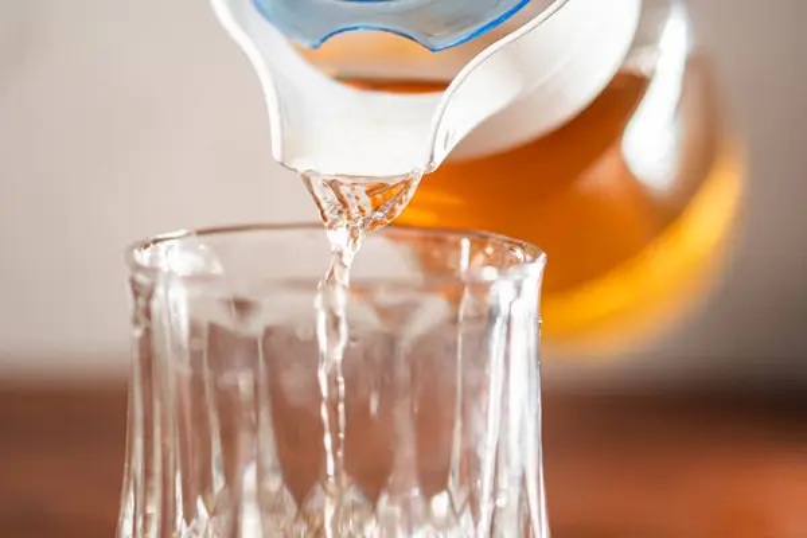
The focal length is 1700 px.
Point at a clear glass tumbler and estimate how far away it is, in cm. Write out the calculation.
Pixel: (393, 390)
Opposite edges: (131, 390), (538, 386)
Size in the image = √((538 - 131)² + (390 - 386)²) = 407 px
Actual size ≈ 7.7 cm
Distance from the camera = focal length × actual size / size in the image = 1700 × 7.7 / 407 = 32.2 cm
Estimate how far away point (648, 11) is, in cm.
44.6
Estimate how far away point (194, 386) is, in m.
0.322
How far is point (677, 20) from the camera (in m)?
0.458
